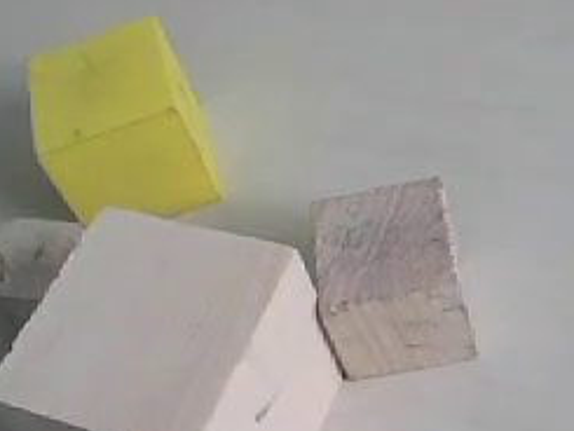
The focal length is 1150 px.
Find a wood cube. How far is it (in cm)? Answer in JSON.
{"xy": [172, 375], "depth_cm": 36.0}
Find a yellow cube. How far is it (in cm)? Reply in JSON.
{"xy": [120, 118], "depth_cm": 45.9}
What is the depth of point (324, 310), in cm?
40.2
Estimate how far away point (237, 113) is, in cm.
54.0
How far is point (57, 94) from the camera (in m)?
0.477
